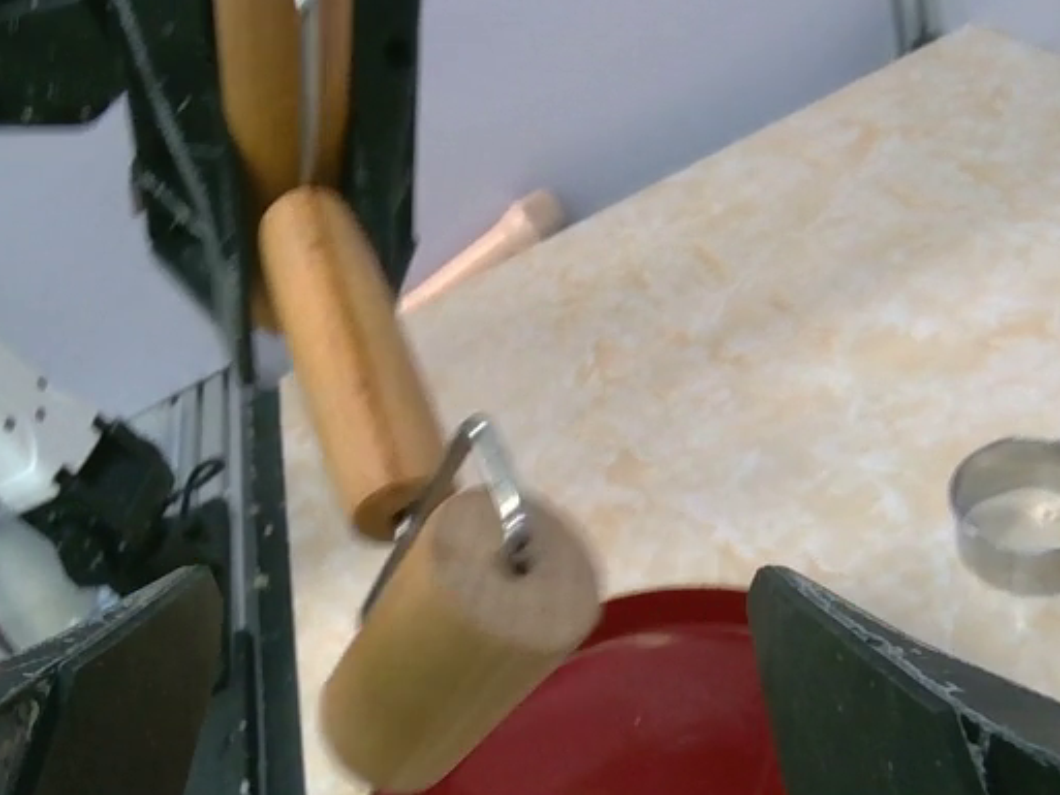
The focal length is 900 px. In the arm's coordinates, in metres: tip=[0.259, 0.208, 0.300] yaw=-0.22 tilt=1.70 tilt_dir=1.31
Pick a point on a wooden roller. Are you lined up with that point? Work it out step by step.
Wooden roller: at (474, 624)
Going straight down, the gripper lands at: (485, 587)
Error right in the image ≈ 0.004 m
Error up in the image ≈ -0.018 m
Image right, in the arm's axes = (cos(yaw), sin(yaw)) = (cos(-0.22), sin(-0.22)) = (0.976, -0.218)
Image up, in the arm's axes = (-sin(yaw), cos(yaw)) = (0.218, 0.976)
Move = error right × image right + error up × image up = 0.004 × (0.976, -0.218) + (-0.018) × (0.218, 0.976) = (0.000, -0.018) m
Goal = tip + move = (0.259, 0.208) + (0.000, -0.018) = (0.259, 0.190) m
Length of the move = √(0.000² + (-0.018)²) = 0.018 m
Lined up (within 0.02 m)? 0.018 < 0.02, so yes
